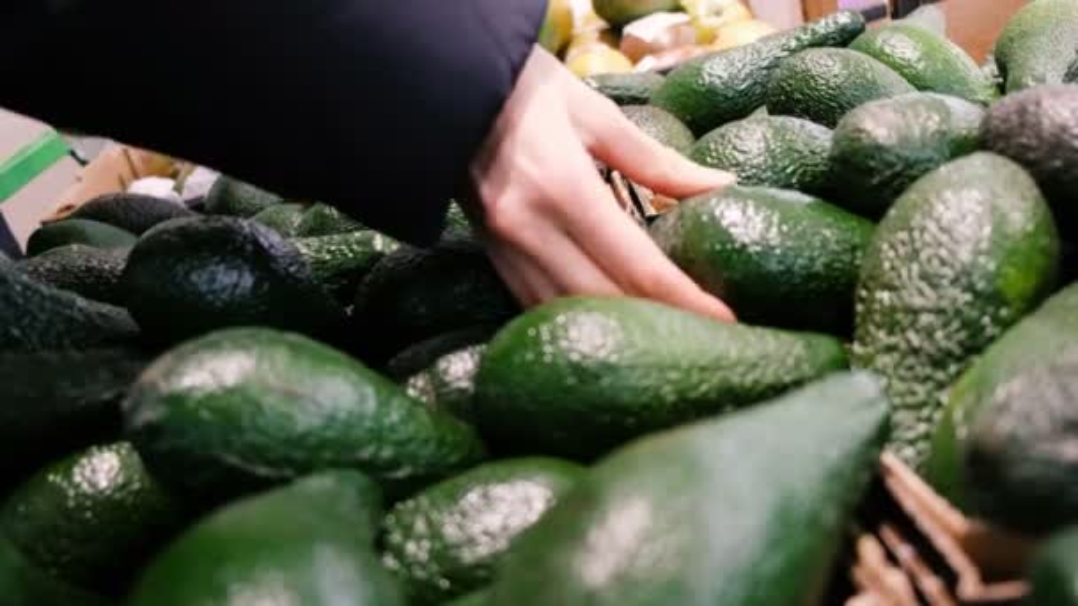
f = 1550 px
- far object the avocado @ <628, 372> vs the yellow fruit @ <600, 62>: The yellow fruit.
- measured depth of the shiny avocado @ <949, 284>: 0.529 meters.
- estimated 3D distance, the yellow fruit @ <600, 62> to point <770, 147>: 0.594 meters.
